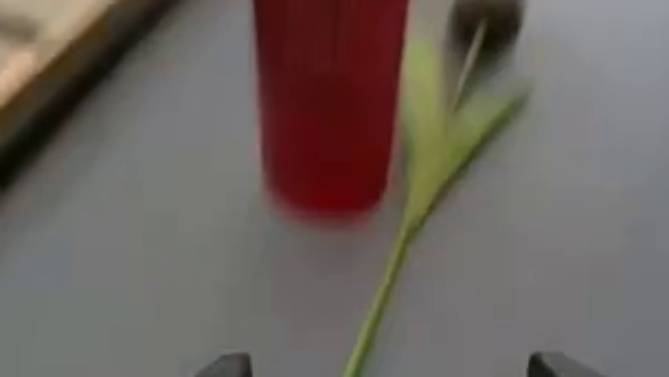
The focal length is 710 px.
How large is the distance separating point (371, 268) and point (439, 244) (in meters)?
0.03

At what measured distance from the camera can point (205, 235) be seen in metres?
0.28

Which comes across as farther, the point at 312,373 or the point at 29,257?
the point at 29,257

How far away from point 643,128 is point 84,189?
24.9cm

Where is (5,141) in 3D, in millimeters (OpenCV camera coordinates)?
(-133, -19, 289)

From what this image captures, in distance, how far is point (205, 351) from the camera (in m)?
0.24

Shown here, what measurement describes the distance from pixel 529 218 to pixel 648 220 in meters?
0.05

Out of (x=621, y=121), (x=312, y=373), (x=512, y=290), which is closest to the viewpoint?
(x=312, y=373)

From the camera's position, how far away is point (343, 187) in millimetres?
265

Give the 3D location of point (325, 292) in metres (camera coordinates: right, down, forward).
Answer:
(-0.003, 0.039, 0.261)

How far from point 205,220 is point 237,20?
0.445ft

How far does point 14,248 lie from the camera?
0.27 meters

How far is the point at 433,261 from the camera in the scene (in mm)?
273

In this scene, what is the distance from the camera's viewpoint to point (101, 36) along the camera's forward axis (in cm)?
33.6

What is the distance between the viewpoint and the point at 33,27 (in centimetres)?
178.9

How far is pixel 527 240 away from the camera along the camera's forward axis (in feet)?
0.92

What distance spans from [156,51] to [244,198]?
0.11 metres

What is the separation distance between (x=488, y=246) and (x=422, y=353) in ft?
0.19

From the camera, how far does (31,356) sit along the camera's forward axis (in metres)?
0.24

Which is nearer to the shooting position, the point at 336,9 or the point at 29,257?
the point at 336,9

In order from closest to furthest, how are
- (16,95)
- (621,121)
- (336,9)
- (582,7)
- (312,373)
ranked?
(336,9) → (312,373) → (16,95) → (621,121) → (582,7)

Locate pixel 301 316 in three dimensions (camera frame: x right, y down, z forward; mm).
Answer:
(-12, 46, 253)

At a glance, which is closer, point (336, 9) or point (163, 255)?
point (336, 9)
